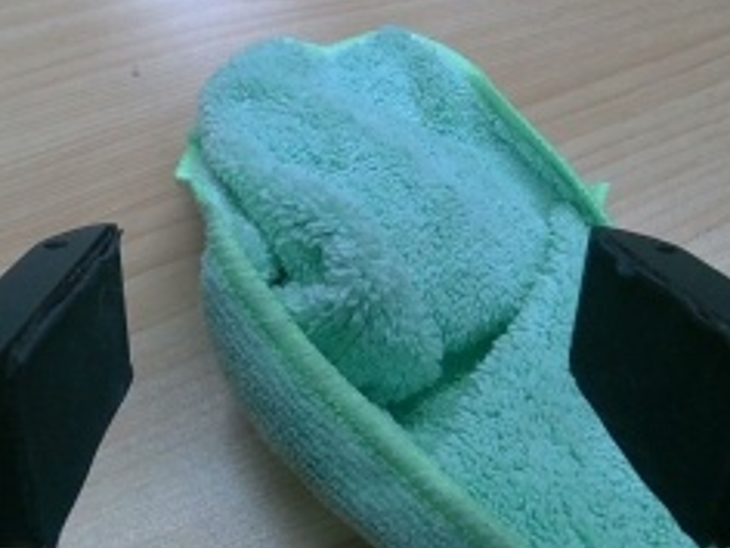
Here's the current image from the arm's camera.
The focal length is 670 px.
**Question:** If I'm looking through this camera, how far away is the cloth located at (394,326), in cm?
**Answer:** 15.8 cm

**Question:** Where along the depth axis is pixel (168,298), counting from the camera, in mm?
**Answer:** 199 mm

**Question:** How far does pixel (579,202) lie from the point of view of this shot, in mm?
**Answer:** 218 mm

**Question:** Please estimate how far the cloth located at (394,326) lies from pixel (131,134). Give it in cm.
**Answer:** 13.6 cm

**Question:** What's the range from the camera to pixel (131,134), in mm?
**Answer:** 237 mm

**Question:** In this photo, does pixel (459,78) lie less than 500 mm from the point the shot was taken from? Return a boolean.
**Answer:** true

